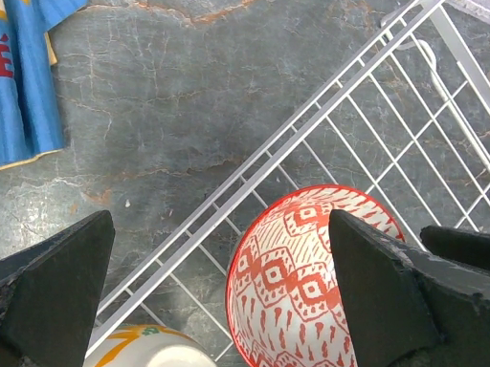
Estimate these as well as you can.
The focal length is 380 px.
Prompt: Straight-line distance, gripper fingertips to the red-lattice bowl @ <283, 307> (inches)? Digits only.
Response: 3.5

